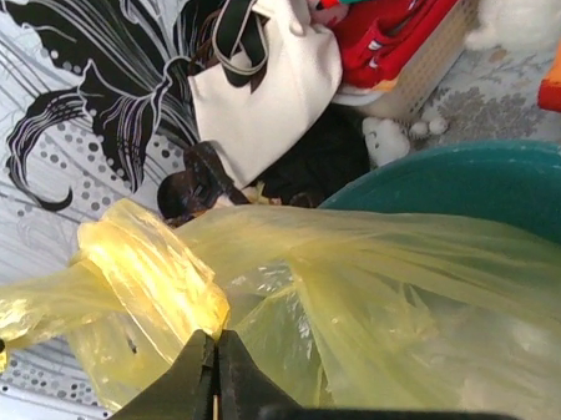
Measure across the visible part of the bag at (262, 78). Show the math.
Actual size ≈ 25.2 cm
Endpoints: (220, 158), (305, 0)
Size in the image = √((305 - 220)² + (158 - 0)²) = 179 px
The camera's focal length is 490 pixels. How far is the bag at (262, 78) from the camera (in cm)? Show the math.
Distance from the camera = focal length × actual size / size in the image = 490 × 25.2 / 179 = 69.0 cm
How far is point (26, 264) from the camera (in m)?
0.76
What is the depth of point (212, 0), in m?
0.80
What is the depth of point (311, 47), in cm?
59.8
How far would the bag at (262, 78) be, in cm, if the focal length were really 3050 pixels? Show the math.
Distance from the camera = focal length × actual size / size in the image = 3050 × 25.2 / 179 = 429.4 cm
